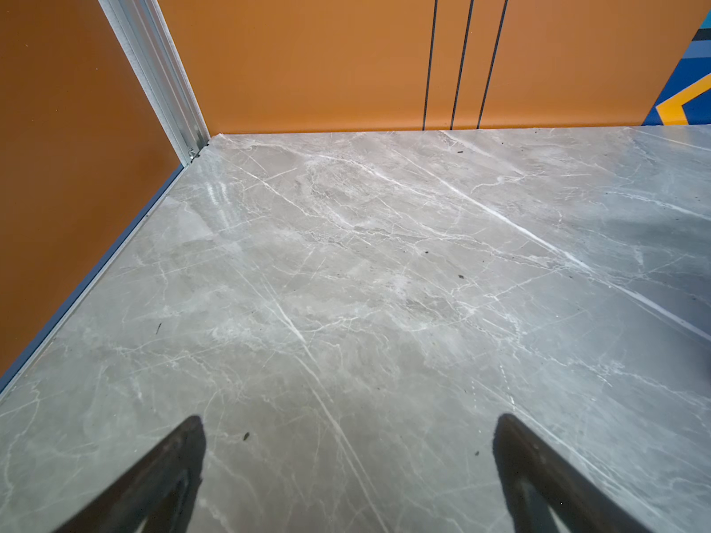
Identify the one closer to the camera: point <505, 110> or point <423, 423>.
Point <423, 423>
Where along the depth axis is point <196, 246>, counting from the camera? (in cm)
27.1cm
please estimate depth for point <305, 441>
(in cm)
16.5cm
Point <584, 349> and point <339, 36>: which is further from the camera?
Point <339, 36>
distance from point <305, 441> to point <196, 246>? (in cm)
19.1cm
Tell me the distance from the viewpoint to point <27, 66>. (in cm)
25.3cm
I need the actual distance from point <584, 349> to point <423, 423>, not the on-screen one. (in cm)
11.1cm
